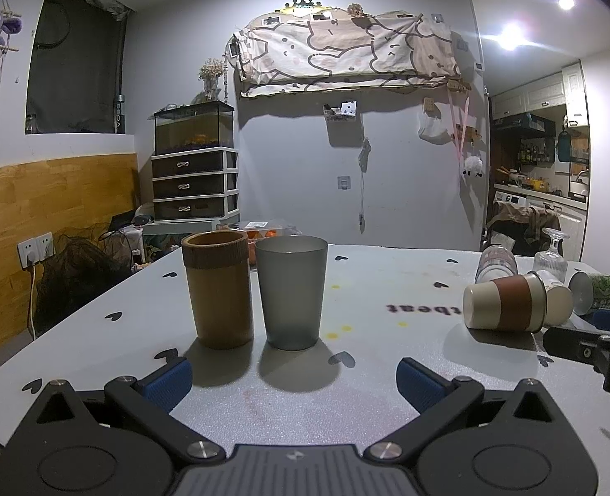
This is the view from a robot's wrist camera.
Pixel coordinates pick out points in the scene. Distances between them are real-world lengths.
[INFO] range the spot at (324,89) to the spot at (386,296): 102.8 cm
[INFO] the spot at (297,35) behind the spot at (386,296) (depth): 67.2 cm
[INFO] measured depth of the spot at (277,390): 25.8 cm
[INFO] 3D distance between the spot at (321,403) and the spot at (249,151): 124.7 cm
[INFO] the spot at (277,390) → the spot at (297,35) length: 139.0 cm
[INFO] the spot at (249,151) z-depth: 132.3 cm
